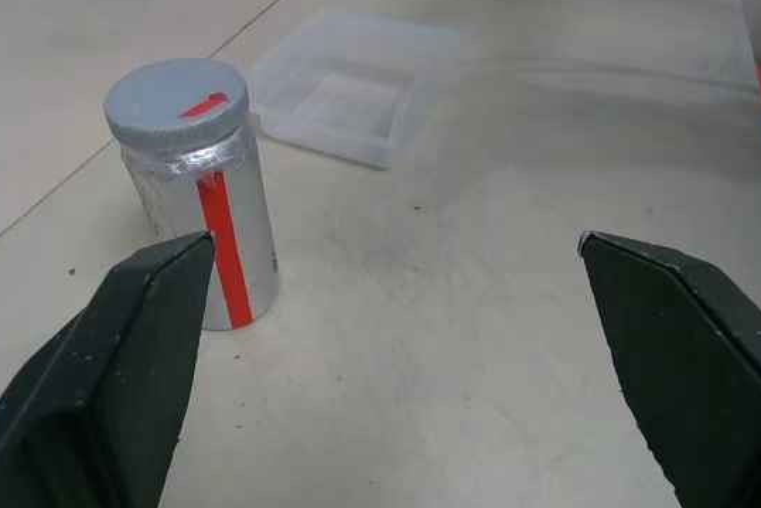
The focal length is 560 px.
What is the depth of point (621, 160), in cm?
32.0
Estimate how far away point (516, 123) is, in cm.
34.9
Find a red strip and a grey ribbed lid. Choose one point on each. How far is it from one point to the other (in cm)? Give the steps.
Red strip: at (212, 188), depth: about 19.5 cm
Grey ribbed lid: at (181, 104), depth: about 18.6 cm
Offset across the image: about 2.9 cm
Depth offset = 19.5 - 18.6 = 0.9 cm
Straight-line distance = sqrt(offset across the image^2 + depth offset^2) = sqrt(2.9^2 + 0.9^2) = 3.0 cm
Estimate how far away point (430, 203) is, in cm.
29.9
